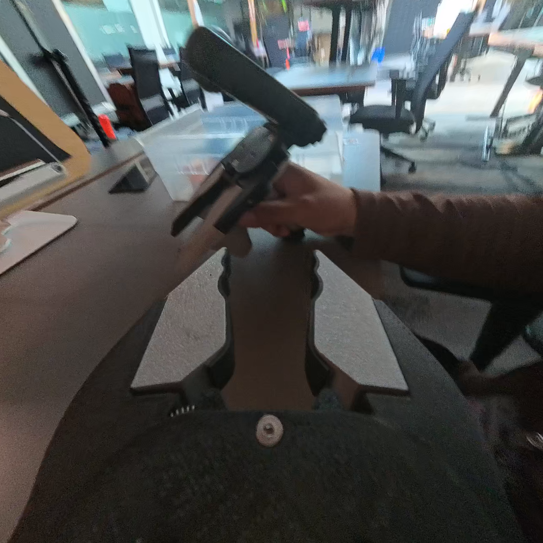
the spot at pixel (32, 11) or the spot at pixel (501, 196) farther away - The spot at pixel (32, 11)
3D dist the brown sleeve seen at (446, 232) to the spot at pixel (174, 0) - 755.6 cm
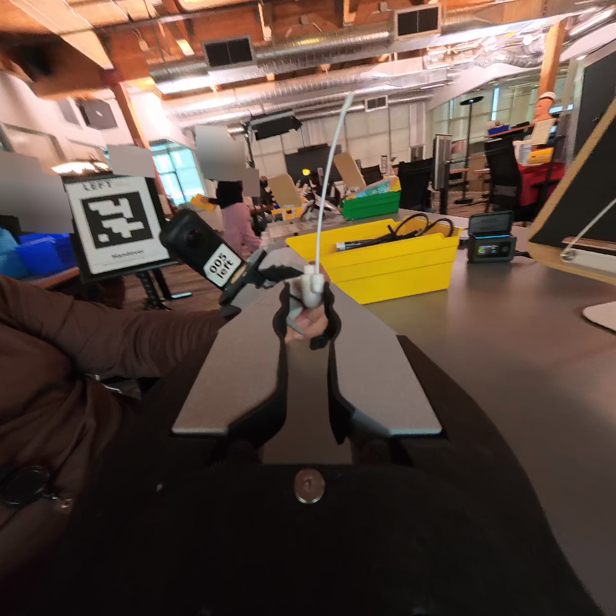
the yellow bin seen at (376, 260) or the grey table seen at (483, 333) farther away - The yellow bin
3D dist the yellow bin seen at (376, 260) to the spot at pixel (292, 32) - 544.7 cm
